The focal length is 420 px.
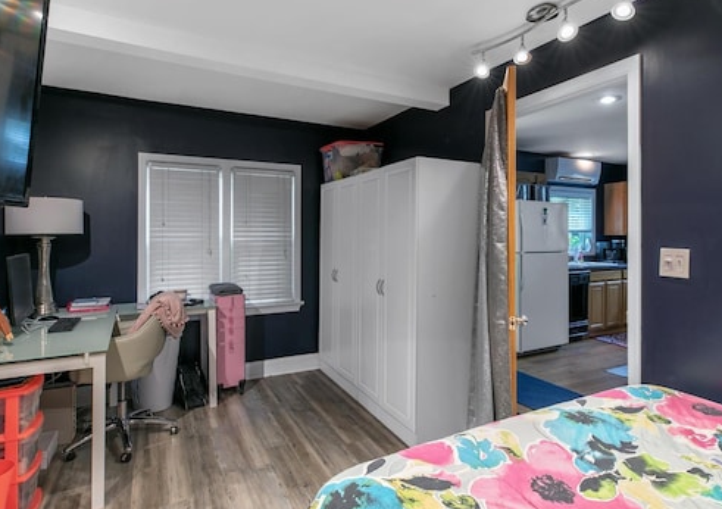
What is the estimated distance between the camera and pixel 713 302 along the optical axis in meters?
1.62

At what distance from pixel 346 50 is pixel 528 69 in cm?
112

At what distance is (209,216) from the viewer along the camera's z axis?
388cm

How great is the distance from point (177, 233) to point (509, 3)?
122 inches

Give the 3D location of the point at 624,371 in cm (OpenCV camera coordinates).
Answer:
(264, 116, 407)

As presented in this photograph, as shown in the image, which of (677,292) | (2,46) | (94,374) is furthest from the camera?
(94,374)

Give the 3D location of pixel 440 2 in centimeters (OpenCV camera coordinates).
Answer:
(39, -123, 199)

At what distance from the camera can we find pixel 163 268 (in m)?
3.75

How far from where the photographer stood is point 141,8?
2157 mm

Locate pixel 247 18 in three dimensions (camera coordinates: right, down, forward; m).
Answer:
(-0.59, -1.25, 2.23)

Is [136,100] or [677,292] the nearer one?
[677,292]

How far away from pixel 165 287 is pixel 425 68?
9.12 feet

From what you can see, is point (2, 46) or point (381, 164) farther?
point (381, 164)

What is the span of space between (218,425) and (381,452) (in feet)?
3.98

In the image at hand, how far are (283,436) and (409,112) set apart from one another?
276 centimetres

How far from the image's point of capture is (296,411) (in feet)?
11.0

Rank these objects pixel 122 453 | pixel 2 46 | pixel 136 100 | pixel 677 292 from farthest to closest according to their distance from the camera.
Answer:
pixel 136 100
pixel 122 453
pixel 677 292
pixel 2 46

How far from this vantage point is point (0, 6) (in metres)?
1.33

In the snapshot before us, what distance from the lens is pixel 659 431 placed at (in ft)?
4.24

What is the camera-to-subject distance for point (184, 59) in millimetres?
2492

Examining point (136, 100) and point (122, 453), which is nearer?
point (122, 453)

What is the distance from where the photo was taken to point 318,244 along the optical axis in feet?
14.2

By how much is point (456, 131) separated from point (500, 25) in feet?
3.20
